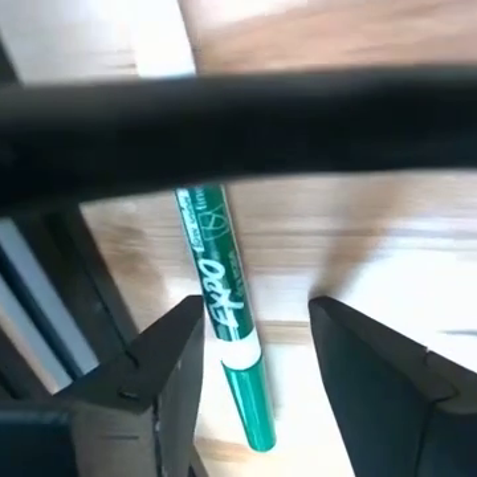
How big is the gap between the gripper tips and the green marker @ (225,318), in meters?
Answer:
0.014
